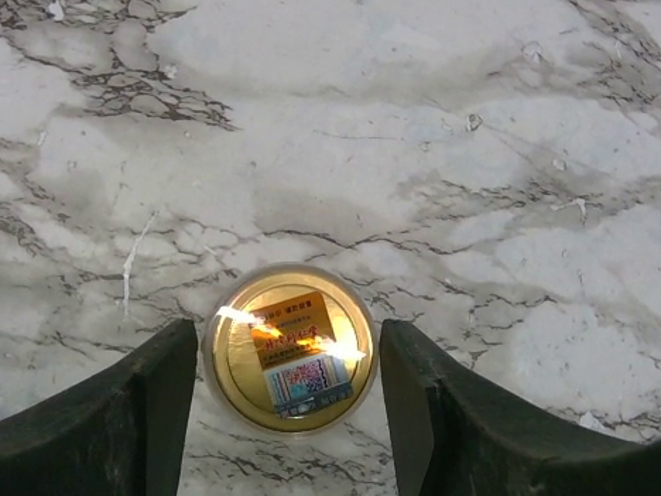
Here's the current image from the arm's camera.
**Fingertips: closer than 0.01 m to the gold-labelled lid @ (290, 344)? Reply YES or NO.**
NO

